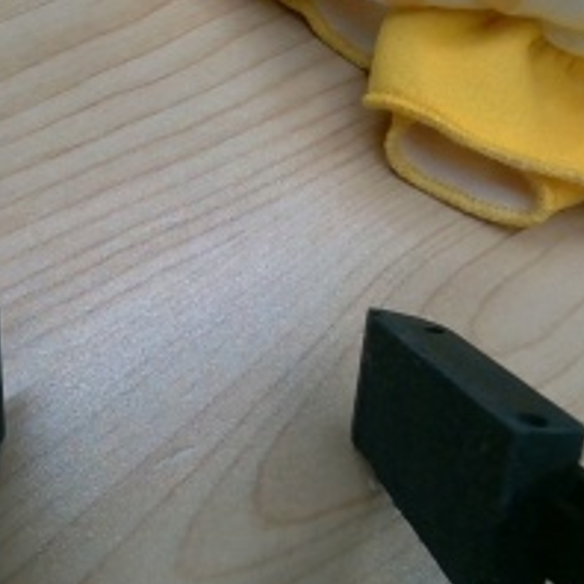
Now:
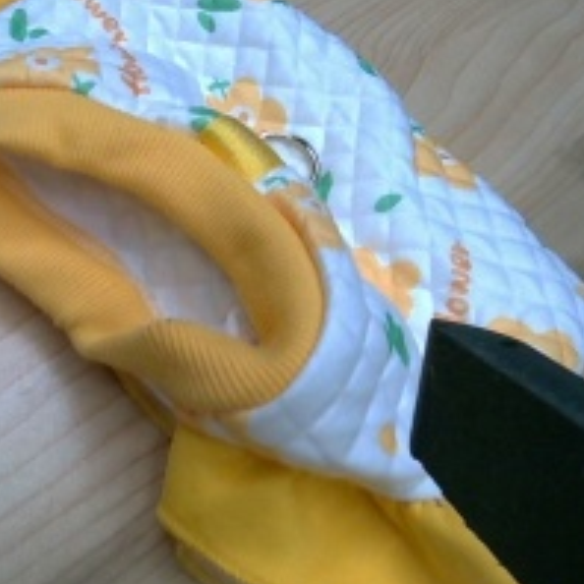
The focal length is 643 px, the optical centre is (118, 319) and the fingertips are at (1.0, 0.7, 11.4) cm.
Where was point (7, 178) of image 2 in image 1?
out of view
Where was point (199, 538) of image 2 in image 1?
[418, 103]
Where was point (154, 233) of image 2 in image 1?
out of view
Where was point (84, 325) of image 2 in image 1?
out of view
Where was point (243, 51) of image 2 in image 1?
out of view
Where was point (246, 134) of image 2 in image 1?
out of view
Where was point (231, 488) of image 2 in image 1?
[453, 58]
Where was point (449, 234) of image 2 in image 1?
out of view
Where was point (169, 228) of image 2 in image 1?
out of view
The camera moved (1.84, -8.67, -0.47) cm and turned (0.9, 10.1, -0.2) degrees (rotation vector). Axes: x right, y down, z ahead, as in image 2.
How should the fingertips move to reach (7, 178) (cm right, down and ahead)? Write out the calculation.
Same point in image 1: out of view, so can't triangulate
Depth: about 16.9 cm
Right of the camera = (x - centre x) * depth / focal length = (7 - 118) * 16.9 / 643 = -2.9 cm
Down from the camera = (y - centre y) * depth / focal length = (178 - 319) * 16.9 / 643 = -3.7 cm
From the fingertips = (right, down, depth) - fingertips = (-2.9, -3.7, 16.9) - (1.0, 0.7, 11.4) = (-3.9, -4.4, 5.5) cm
If I closed now, would that point be between the fingertips? no
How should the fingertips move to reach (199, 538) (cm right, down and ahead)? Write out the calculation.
Same point in image 1: (418, 103)
Lens distortion: small
Corrected for the turn = (418, 103) rotated by (-0.9, -10.1, 0.2) degrees = (289, 128)
Disparity in y = 128 - 538 = -410 px
Pixels from centre = 128 - 319 = -191 px
Depth = (focal length * move down - pixels from centre * move ahead) / disparity = (643 * (-8.67) - (-191) * (-0.47)) / (-410) = (-5574.81 - 89.77) / (-410) = -5664.58 / (-410) = 13.8 cm
Right of the camera = (x - centre x) * depth / focal length = (199 - 118) * 13.8 / 643 = 1.7 cm
Down from the camera = (y - centre y) * depth / focal length = (538 - 319) * 13.8 / 643 = 4.7 cm
From the fingertips = (right, down, depth) - fingertips = (1.7, 4.7, 13.8) - (1.0, 0.7, 11.4) = (0.7, 4.0, 2.4) cm
If I closed now, would that point be between the fingertips? no
